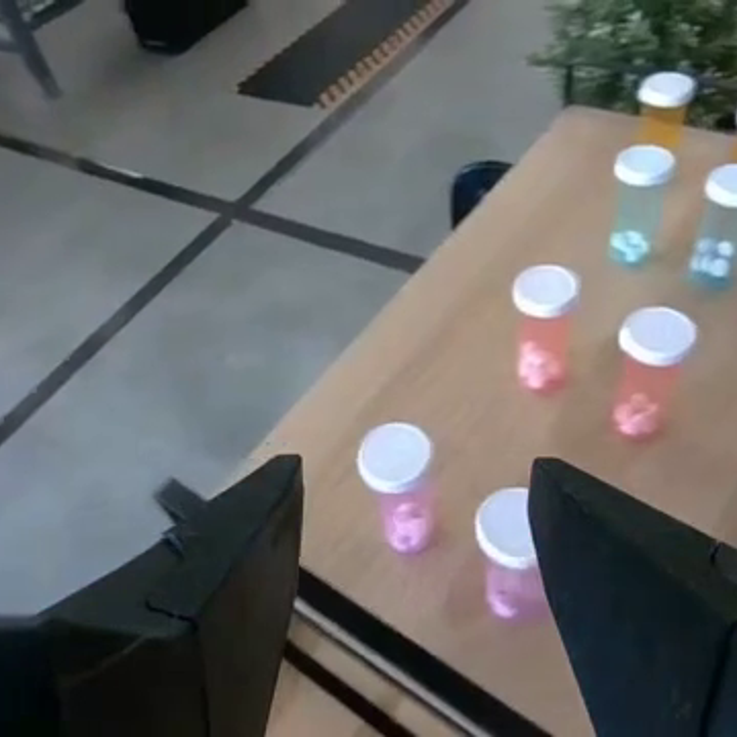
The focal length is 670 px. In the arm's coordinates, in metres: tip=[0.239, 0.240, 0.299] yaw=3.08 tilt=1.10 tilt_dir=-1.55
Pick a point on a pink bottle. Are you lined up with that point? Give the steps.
Pink bottle: pixel (658, 334)
Where the gripper would land if it went straight down: (474, 720)
Offset right in the picture ≈ 0.086 m
Offset up in the picture ≈ 0.127 m
Picture right, in the arm's axes = (cos(yaw), sin(yaw)) = (cos(3.08), sin(3.08)) = (-0.998, 0.062)
Picture up, in the arm's axes = (-sin(yaw), cos(yaw)) = (-0.062, -0.998)
Move = offset right × picture right + offset up × picture up = 0.086 × (-0.998, 0.062) + 0.127 × (-0.062, -0.998) = (-0.094, -0.121) m
New position = tip + move = (0.239, 0.240) + (-0.094, -0.121) = (0.145, 0.119) m
Length of the move = √((-0.094)² + (-0.121)²) = 0.153 m
Lined up (within 0.02 m)? 0.153 ≥ 0.02, so no
